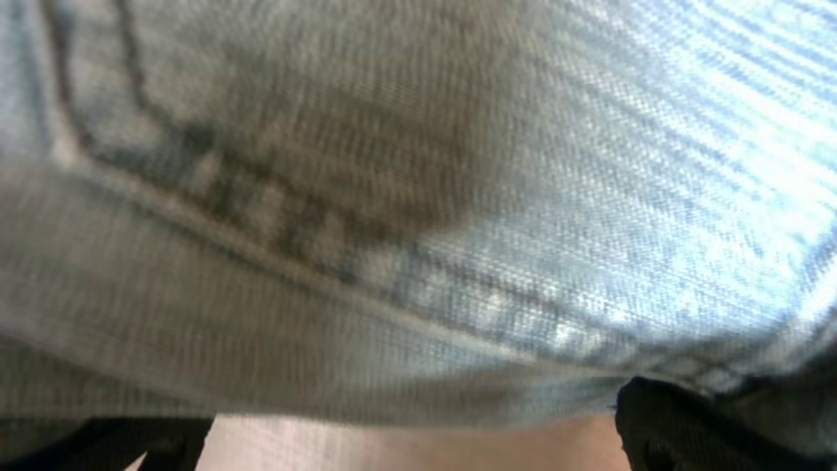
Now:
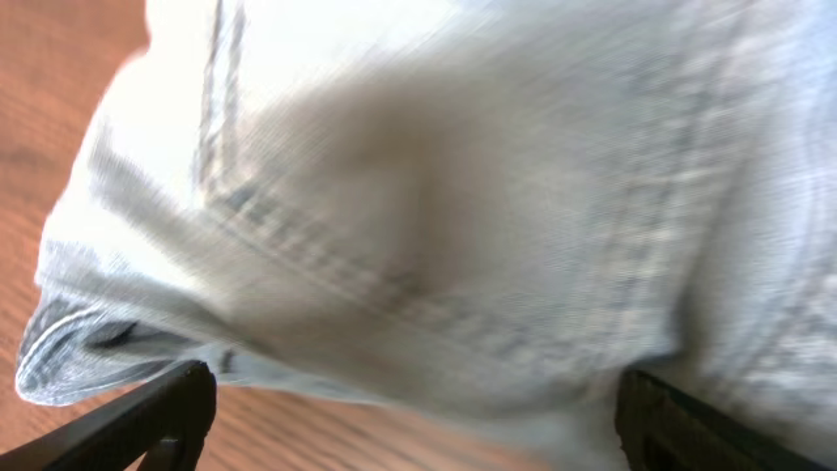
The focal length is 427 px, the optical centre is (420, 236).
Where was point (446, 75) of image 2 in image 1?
out of view
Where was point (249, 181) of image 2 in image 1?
out of view
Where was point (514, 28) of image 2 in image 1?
out of view
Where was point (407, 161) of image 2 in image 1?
out of view
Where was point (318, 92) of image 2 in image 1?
out of view
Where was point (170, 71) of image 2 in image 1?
out of view
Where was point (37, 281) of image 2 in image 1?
out of view
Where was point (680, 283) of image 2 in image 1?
out of view
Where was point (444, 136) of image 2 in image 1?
out of view
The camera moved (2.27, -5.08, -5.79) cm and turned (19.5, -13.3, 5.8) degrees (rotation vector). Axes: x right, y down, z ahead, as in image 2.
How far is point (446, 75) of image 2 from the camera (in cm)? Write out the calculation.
Match in image 1: out of view, so can't triangulate
Depth by eye ≈ 12.7 cm
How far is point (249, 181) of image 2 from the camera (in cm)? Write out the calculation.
Match in image 1: out of view, so can't triangulate
Depth by eye ≈ 14.5 cm
